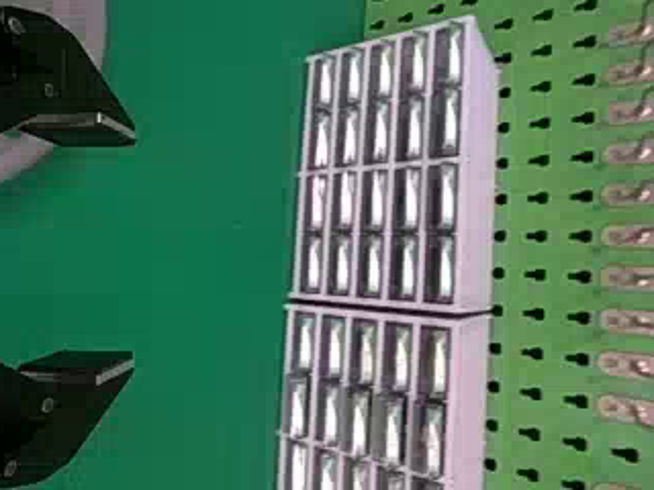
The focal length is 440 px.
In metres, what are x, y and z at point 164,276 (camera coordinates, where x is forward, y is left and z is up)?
(0.426, 0.157, -0.031)

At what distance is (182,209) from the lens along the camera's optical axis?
44.4cm

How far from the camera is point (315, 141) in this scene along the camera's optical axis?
0.582 metres

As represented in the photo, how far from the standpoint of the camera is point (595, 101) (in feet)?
1.800

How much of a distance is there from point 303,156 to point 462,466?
0.422 metres

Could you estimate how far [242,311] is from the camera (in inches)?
20.03

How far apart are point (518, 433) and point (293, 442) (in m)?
0.285

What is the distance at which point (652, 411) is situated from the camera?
1.590 feet

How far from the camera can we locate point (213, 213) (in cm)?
47.6

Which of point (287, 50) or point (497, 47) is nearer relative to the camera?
point (287, 50)

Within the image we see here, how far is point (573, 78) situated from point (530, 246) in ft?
0.728

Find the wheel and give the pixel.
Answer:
(88, 31)

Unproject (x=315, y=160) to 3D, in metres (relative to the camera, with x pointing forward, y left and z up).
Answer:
(0.580, 0.015, 0.111)

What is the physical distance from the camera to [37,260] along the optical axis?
33.5cm

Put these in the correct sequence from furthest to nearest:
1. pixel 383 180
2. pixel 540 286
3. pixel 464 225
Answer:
1. pixel 540 286
2. pixel 383 180
3. pixel 464 225

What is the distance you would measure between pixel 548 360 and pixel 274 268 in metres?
0.360

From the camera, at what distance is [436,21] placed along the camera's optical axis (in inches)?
26.52

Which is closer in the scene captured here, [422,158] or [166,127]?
[166,127]
